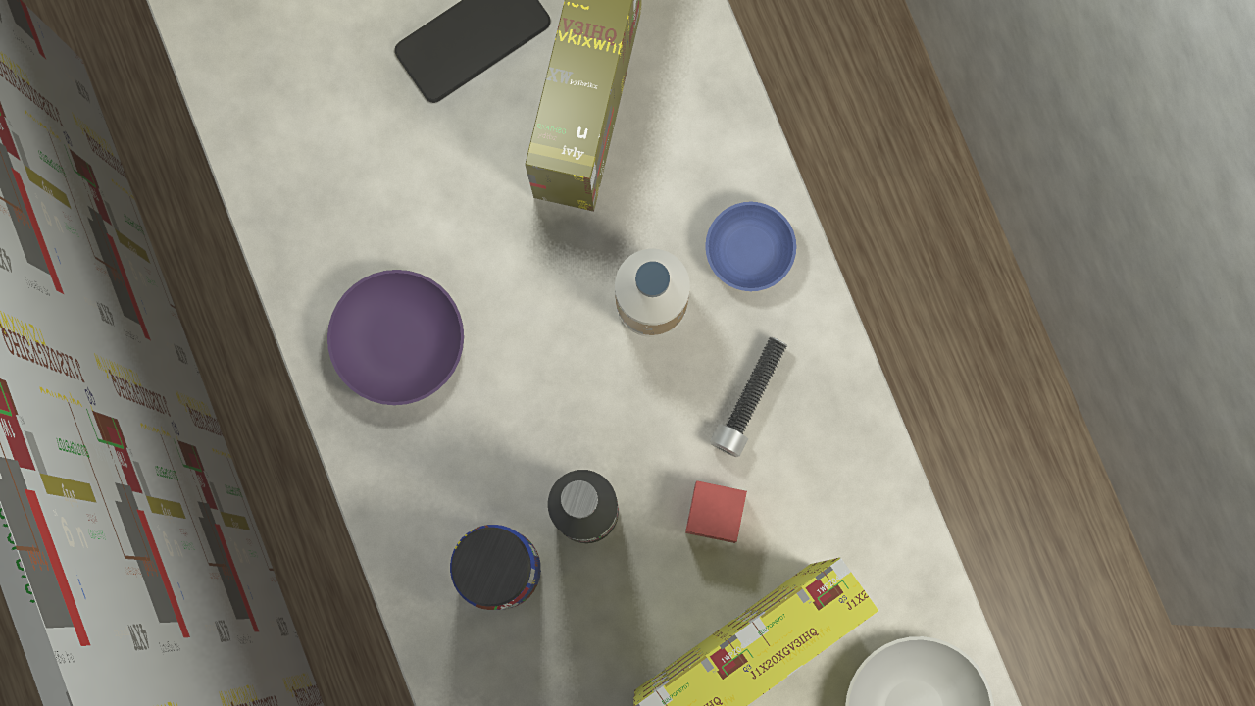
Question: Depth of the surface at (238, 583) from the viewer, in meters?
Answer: ~2.30 m.

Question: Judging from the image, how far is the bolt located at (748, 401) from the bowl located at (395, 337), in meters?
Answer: ~0.34 m.

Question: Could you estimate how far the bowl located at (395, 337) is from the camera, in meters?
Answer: ~1.91 m.

